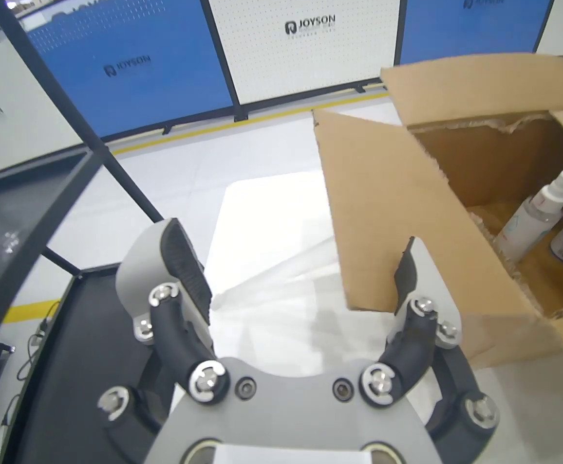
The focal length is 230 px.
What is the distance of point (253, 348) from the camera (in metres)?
0.296

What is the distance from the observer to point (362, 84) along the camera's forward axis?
2019mm

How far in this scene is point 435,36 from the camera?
1.749 meters

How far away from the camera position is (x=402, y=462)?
4.6cm

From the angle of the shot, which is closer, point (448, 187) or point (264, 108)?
point (448, 187)

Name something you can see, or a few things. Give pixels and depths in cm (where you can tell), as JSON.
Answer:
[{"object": "black metal cart", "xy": [48, 339], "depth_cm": 57.9}, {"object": "clear spray bottle", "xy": [535, 217]}]

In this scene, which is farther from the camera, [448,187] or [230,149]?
[230,149]

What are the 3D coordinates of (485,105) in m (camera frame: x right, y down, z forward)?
(0.250, -0.156, 0.256)

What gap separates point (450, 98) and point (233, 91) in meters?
2.123

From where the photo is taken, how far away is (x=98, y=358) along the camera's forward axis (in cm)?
53.6

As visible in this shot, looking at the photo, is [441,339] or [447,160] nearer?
[441,339]

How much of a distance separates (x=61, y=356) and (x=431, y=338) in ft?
2.627

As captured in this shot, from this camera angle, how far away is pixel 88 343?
0.564 metres

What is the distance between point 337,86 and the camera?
6.628ft

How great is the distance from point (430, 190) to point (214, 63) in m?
2.219

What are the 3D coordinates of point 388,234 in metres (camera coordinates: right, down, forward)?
(0.069, 0.001, 0.146)

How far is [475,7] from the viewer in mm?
1572

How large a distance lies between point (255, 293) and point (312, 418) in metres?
0.298
